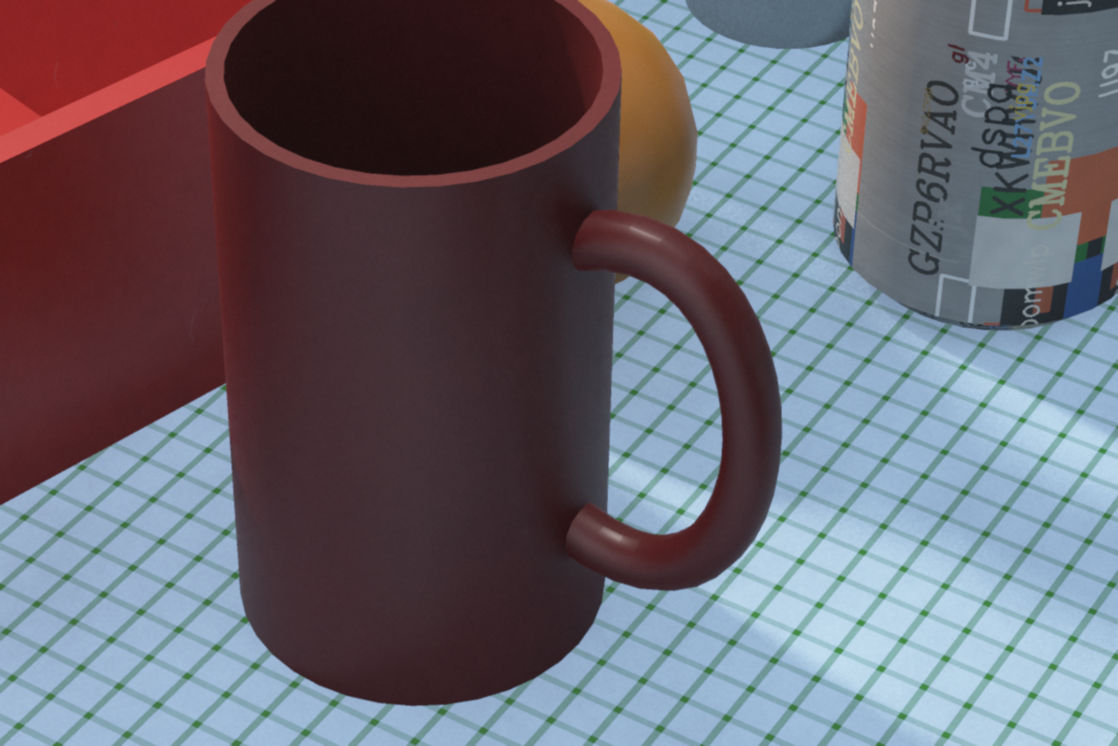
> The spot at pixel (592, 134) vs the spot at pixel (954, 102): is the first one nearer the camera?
Yes
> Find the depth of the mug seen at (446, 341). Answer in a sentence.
The depth is 49.0 cm.
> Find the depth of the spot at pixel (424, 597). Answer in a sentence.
Its depth is about 52.5 cm.
